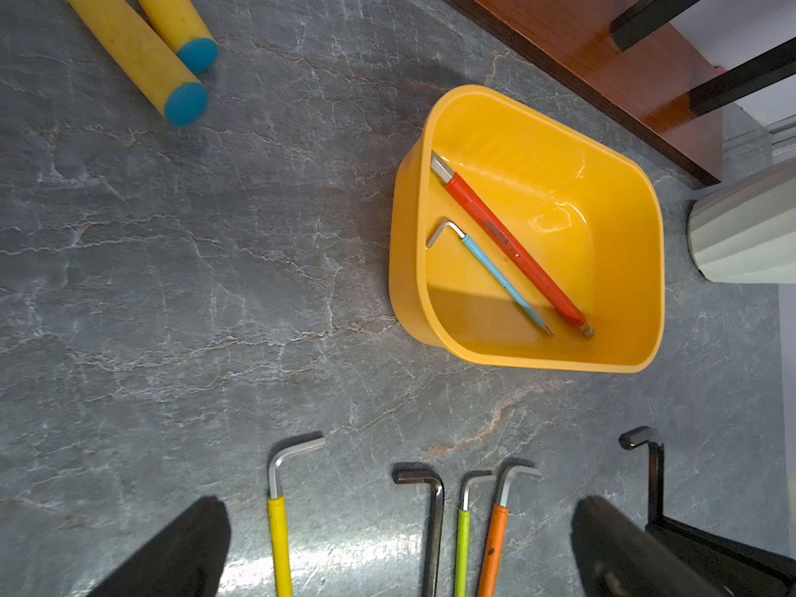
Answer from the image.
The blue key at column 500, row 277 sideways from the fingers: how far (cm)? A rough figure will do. It comes to 9 cm to the right.
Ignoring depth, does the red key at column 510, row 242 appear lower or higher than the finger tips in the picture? In the picture, the red key at column 510, row 242 appears higher than the finger tips.
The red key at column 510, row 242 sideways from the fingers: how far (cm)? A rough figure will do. It comes to 10 cm to the right.
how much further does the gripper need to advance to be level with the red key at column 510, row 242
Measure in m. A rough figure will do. Around 0.23 m to go.
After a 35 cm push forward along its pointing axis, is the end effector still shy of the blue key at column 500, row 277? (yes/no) No.
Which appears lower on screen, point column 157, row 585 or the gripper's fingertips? Point column 157, row 585 is lower in the picture.
